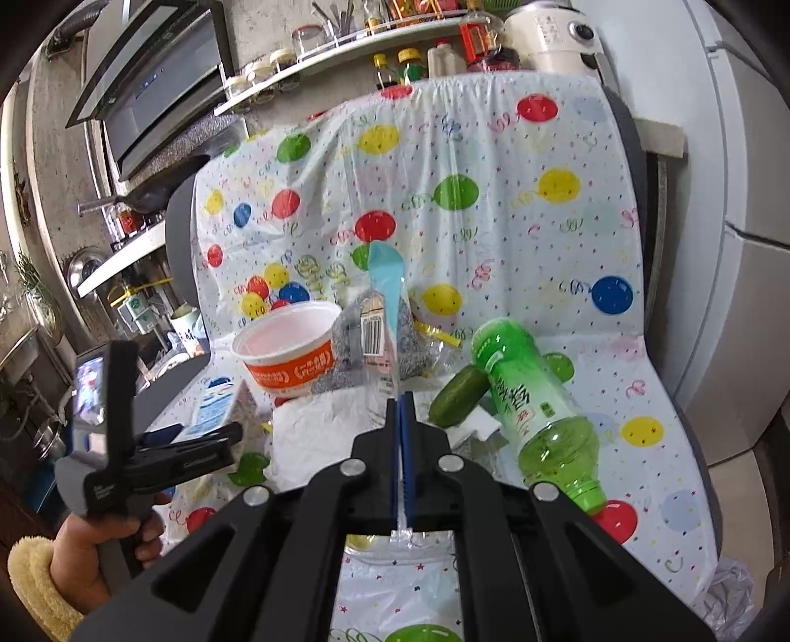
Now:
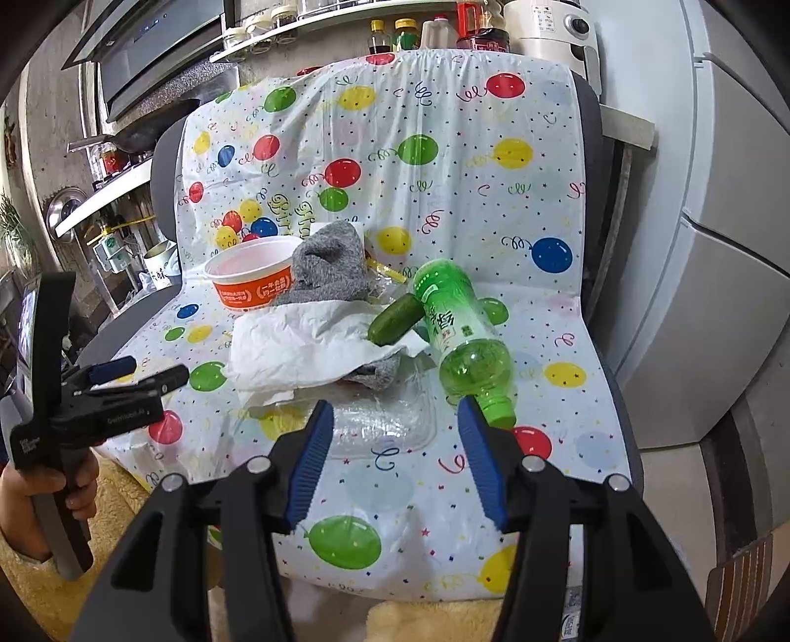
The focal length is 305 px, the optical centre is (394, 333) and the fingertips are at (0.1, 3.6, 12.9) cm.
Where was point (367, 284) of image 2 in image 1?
[421, 358]
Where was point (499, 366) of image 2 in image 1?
[580, 439]
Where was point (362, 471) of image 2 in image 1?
[438, 575]
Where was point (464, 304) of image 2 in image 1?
[538, 374]
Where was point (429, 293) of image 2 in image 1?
[494, 362]
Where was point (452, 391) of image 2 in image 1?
[529, 472]
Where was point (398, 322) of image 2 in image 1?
[463, 400]
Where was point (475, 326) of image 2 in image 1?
[556, 403]
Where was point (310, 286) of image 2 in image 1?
[356, 365]
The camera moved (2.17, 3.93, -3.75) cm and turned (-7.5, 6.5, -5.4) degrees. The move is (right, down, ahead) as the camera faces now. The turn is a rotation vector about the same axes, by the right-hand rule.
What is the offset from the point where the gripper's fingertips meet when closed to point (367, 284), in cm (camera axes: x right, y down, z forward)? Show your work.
Same point in image 1: (421, 358)
Lens distortion: small
Without the rotation = (421, 358) rotated by (7.5, -6.5, 5.4) degrees = (386, 319)
Shift in y = 319 − 284 = 35 px
Pixels from centre = 319 − 333 = -14 px
Depth = (focal length × move down − pixels from centre × move ahead) ÷ shift = (305 × 3.93 − (-14) × (-3.75)) ÷ 35 = (1198.65 − 52.5) ÷ 35 = 1146.15 ÷ 35 = 32.7 cm
Right of the camera = (x − centre x) × depth ÷ focal length = (367 − 394) × 32.7 ÷ 305 = -2.9 cm
Down from the camera = (y − centre y) × depth ÷ focal length = (284 − 333) × 32.7 ÷ 305 = -5.3 cm
Offset = (right, down, depth) − fingertips = (-2.9, -5.3, 32.7) − (0.1, 3.6, 12.9) = (-3.0, -8.9, 19.8) cm
Would closing now pinch that exact spot? no
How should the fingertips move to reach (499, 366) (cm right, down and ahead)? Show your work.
Same point in image 1: (580, 439)
Lens distortion: too large to triangulate
Estimated depth ≈ 23.7 cm
Right of the camera ≈ 8.6 cm
Down from the camera ≈ 2.7 cm
Offset = (right, down, depth) − fingertips = (8.6, 2.7, 23.7) − (0.1, 3.6, 12.9) = (8.5, -0.9, 10.8) cm
Would closing now pinch that exact spot? no
